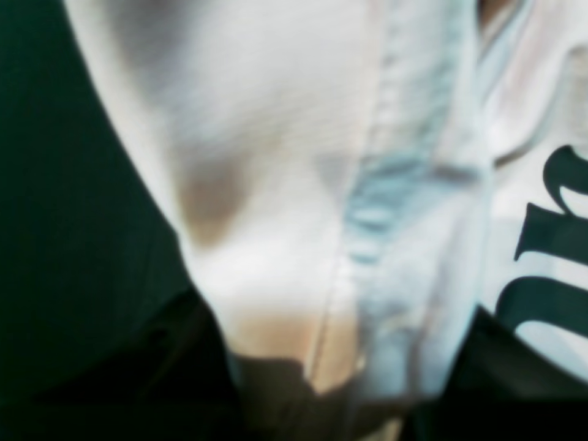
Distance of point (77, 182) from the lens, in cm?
20.4
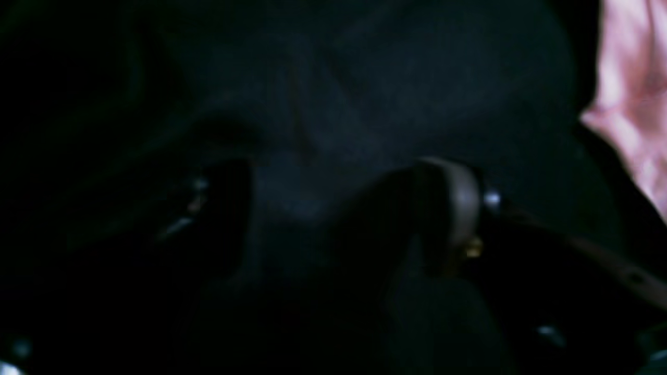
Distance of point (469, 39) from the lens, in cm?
10.7
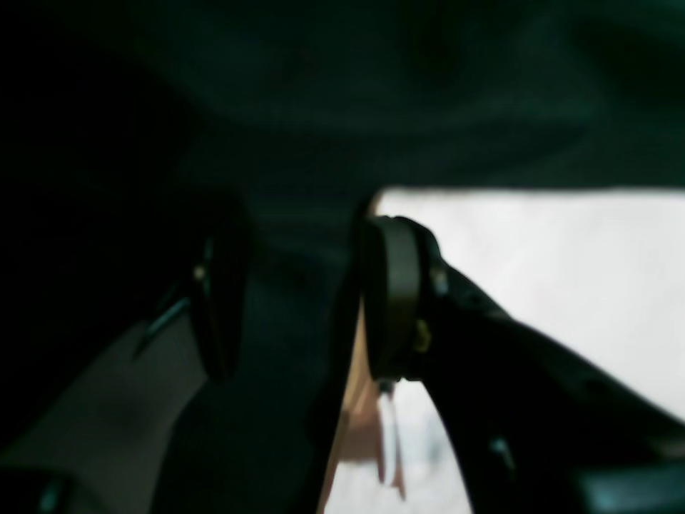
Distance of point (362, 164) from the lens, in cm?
17.0
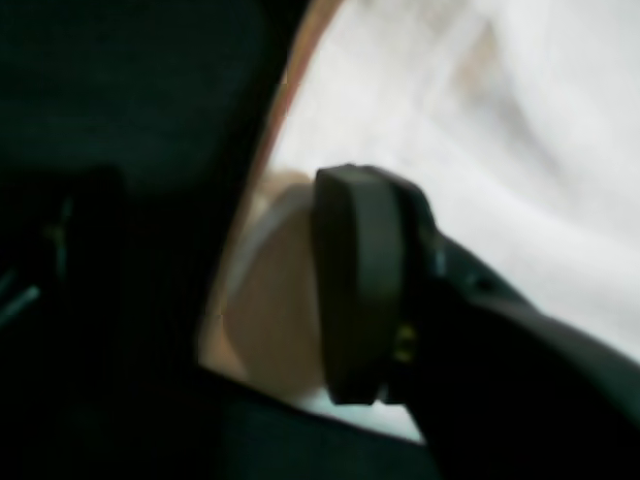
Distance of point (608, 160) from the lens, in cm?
14.5
